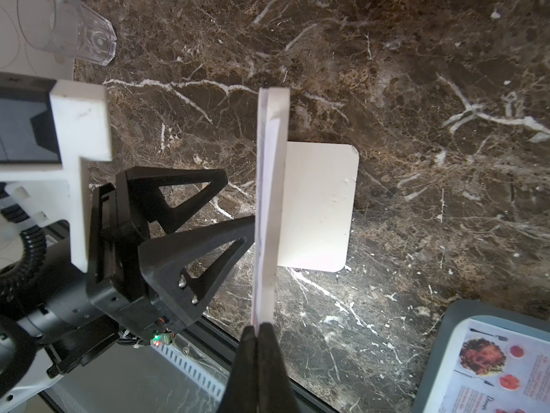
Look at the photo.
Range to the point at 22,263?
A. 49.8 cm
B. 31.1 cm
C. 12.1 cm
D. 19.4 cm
C
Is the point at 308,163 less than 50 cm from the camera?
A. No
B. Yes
B
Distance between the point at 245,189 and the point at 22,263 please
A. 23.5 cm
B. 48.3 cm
A
